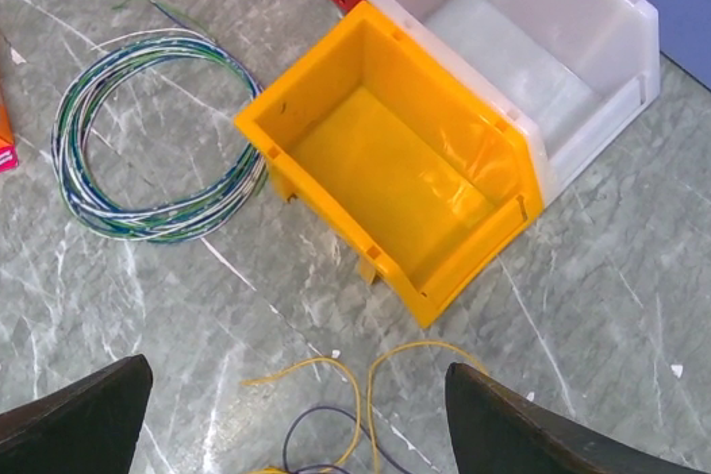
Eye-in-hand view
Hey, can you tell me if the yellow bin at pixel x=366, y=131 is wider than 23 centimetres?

no

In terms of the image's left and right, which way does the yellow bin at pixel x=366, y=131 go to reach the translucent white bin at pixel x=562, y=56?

right

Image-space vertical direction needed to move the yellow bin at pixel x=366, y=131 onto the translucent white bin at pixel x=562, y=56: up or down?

up

